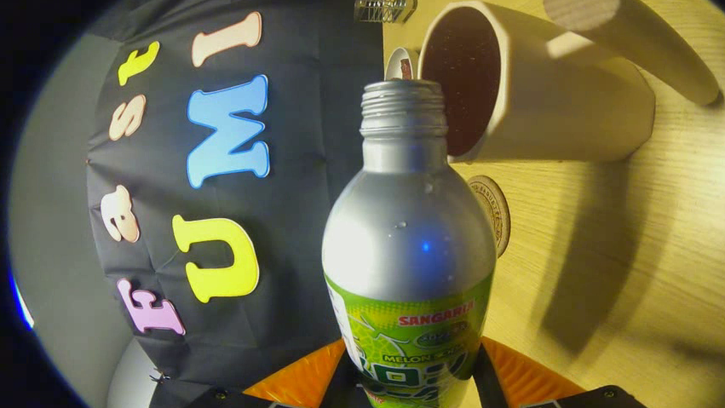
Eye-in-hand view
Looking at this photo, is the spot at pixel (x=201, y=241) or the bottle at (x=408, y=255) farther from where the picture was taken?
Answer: The spot at pixel (x=201, y=241)
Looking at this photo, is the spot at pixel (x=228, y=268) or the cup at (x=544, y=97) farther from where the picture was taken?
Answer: The spot at pixel (x=228, y=268)
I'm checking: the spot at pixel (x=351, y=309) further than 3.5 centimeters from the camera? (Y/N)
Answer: Y
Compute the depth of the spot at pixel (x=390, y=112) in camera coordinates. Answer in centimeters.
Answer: 8.1 centimeters
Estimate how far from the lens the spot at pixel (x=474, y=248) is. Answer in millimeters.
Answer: 78 millimeters
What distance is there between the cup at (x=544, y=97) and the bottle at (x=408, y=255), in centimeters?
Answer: 8.4 centimeters
